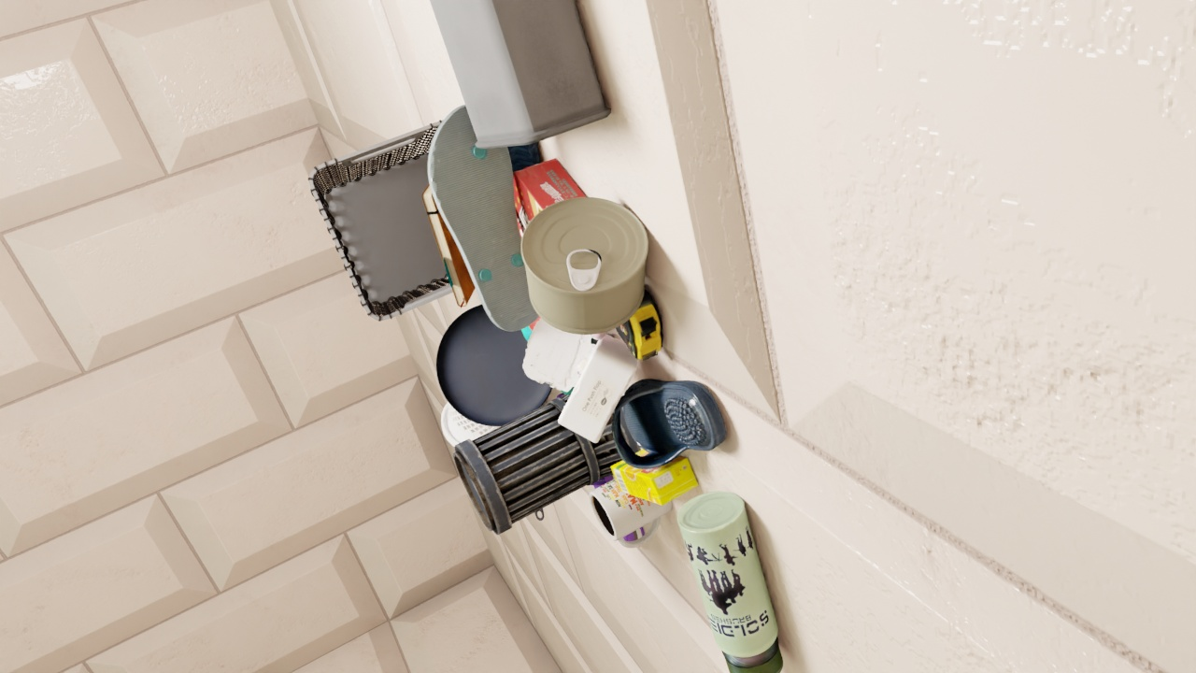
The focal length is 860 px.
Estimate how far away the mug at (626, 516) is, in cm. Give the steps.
Edge pixels: (590, 493), (657, 524)
True size parallel to the image plane ≈ 10.2 cm
Apparent size = √((657 − 590)² + (524 − 493)²) = 74 px
Depth = focal length × true size / apparent size = 860 × 10.2 / 74 = 118.5 cm
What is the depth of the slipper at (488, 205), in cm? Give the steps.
Edge pixels: (464, 105), (499, 329)
True size parallel to the image plane ≈ 26.5 cm
Apparent size = √((499 − 464)² + (329 − 105)²) = 227 px
Depth = focal length × true size / apparent size = 860 × 26.5 / 227 = 100.4 cm
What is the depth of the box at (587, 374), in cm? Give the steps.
Edge pixels: (527, 342), (622, 396)
True size parallel to the image plane ≈ 12.9 cm
Apparent size = √((622 − 527)² + (396 − 342)²) = 109 px
Depth = focal length × true size / apparent size = 860 × 12.9 / 109 = 101.8 cm
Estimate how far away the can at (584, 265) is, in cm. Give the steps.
Edge pixels: (585, 196), (585, 335)
True size parallel to the image plane ≈ 14.3 cm
Apparent size = 335 − 196 = 139 px
Depth = focal length × true size / apparent size = 860 × 14.3 / 139 = 88.5 cm
